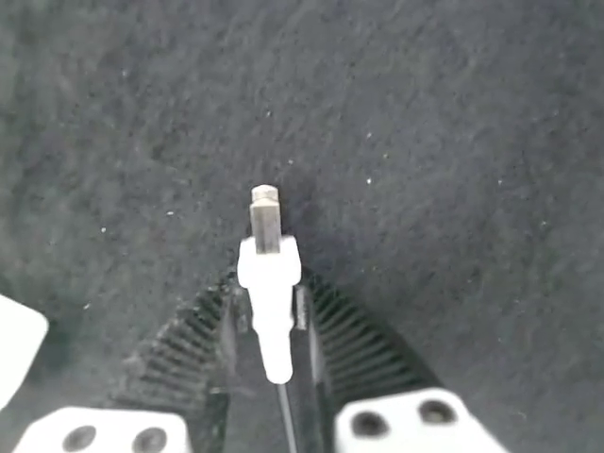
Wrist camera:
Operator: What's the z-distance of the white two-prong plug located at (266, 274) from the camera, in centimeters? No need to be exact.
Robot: 11cm from the camera.
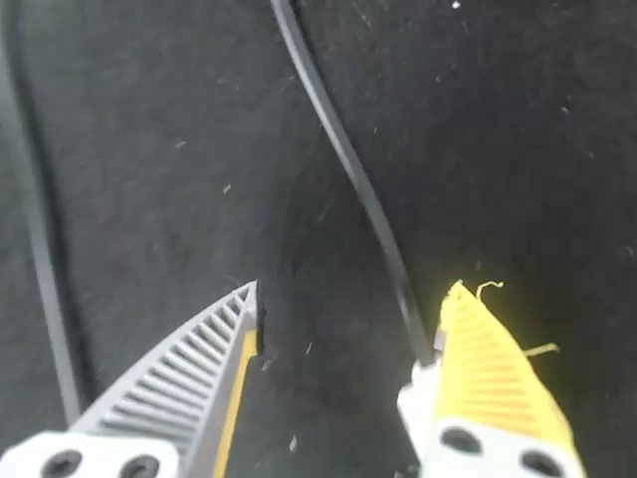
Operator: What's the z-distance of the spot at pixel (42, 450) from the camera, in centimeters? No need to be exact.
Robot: 7cm from the camera.
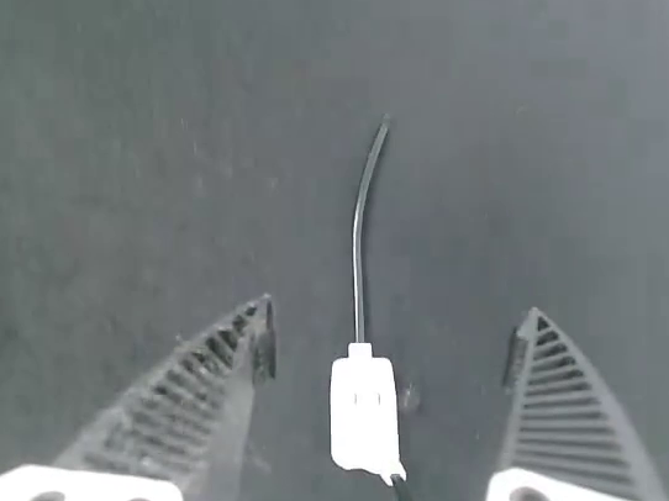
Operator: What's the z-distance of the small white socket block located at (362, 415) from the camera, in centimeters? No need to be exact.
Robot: 28cm from the camera.
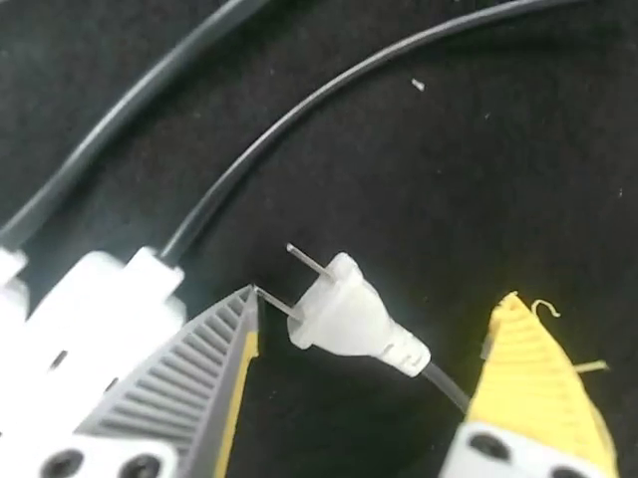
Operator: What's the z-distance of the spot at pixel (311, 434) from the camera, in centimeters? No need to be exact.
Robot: 13cm from the camera.
